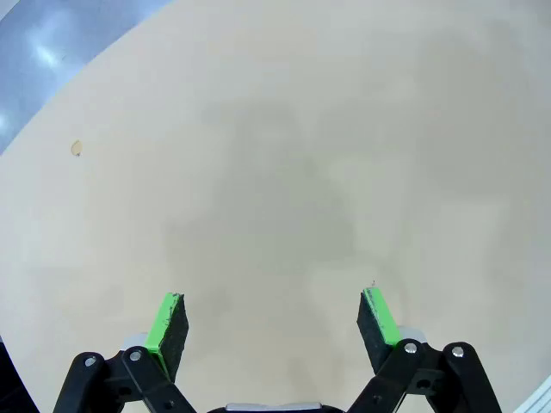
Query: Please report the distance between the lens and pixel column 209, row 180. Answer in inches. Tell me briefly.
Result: Roughly 10.7 inches.
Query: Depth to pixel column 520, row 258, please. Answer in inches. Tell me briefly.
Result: It's roughly 9.1 inches from the lens.
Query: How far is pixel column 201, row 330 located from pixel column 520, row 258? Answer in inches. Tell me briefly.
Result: Looks like 12.1 inches.
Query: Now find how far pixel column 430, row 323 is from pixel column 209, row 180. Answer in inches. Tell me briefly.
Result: Straight line: 9.1 inches.
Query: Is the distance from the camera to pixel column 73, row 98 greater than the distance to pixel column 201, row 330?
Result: yes
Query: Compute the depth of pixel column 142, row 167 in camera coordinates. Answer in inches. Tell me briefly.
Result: 11.0 inches from the camera.
